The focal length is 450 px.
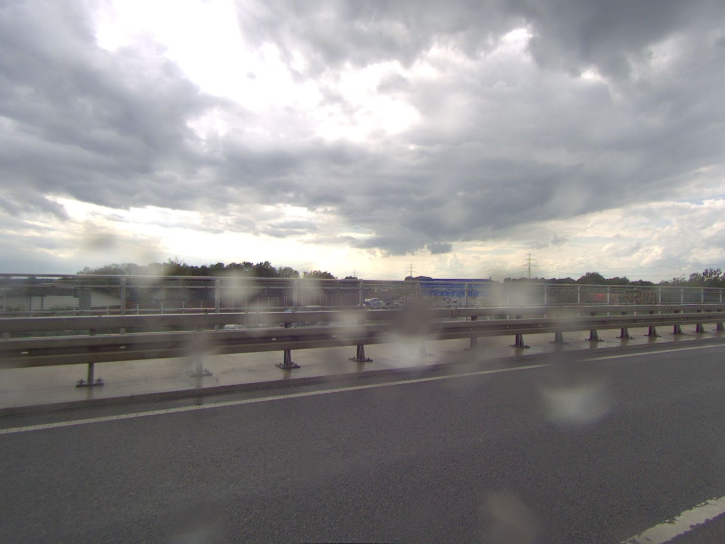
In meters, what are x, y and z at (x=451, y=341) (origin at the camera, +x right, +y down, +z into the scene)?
(1.85, 1.41, 9.42)

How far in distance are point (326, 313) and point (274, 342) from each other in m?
1.10

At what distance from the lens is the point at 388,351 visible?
7938 millimetres

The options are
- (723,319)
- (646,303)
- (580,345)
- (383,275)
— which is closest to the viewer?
(580,345)

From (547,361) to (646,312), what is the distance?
583 cm

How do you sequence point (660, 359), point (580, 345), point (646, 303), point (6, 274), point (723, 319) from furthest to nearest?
point (723, 319) → point (646, 303) → point (580, 345) → point (660, 359) → point (6, 274)

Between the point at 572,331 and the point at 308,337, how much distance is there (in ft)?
26.8

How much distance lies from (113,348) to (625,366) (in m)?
8.01

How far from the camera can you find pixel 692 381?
6657 millimetres

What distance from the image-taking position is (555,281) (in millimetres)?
15381

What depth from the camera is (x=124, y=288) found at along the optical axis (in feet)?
28.0

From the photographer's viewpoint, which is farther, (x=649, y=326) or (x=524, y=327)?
(x=649, y=326)

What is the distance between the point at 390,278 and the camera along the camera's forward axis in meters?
11.9

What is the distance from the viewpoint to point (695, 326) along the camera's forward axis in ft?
45.4

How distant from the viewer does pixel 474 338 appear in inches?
396

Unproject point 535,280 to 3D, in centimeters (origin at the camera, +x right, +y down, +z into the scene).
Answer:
(575, 28, 1502)

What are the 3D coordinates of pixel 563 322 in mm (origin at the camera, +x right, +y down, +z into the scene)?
(4463, 1072, 10057)

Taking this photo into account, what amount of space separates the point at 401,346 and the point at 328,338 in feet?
7.27

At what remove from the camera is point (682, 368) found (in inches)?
303

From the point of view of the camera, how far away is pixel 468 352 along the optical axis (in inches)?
341

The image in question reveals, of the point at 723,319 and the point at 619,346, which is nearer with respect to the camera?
the point at 619,346

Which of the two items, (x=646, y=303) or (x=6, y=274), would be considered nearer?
(x=6, y=274)

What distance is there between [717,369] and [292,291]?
8.16 m
